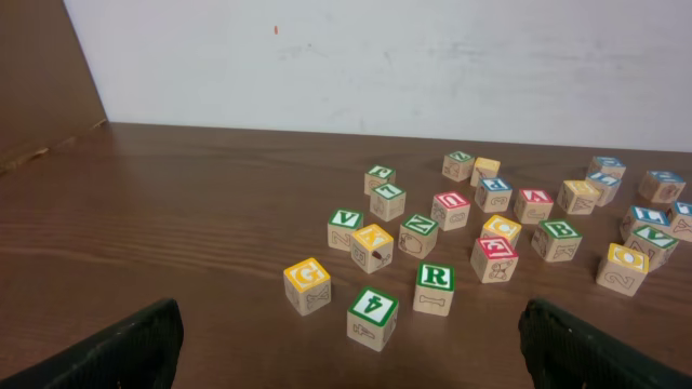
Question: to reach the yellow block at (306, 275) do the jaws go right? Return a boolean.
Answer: false

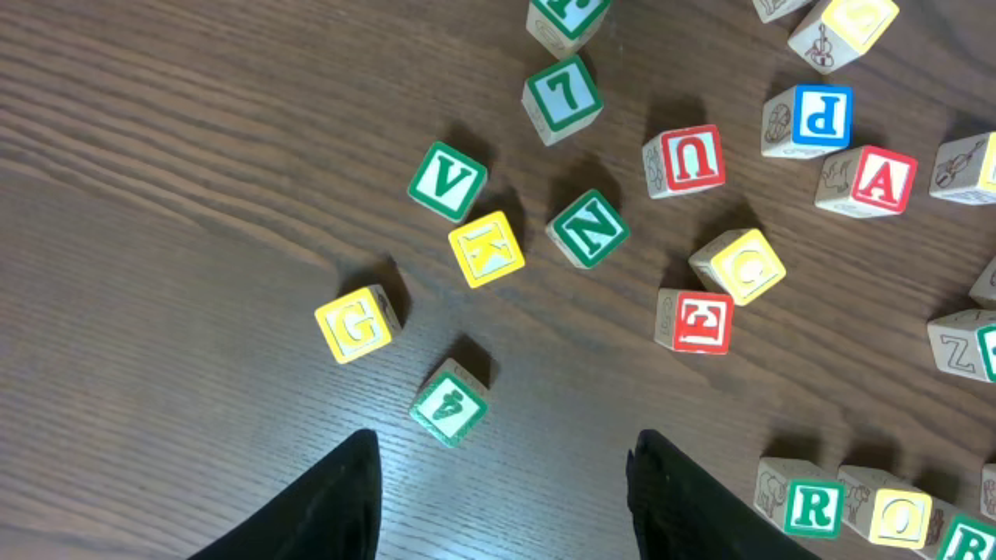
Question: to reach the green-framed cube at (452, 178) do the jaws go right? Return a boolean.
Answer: false

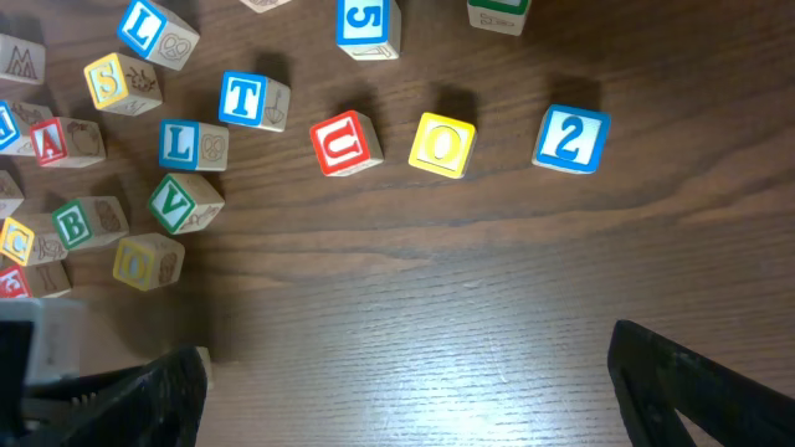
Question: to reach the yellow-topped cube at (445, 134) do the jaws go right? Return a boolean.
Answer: true

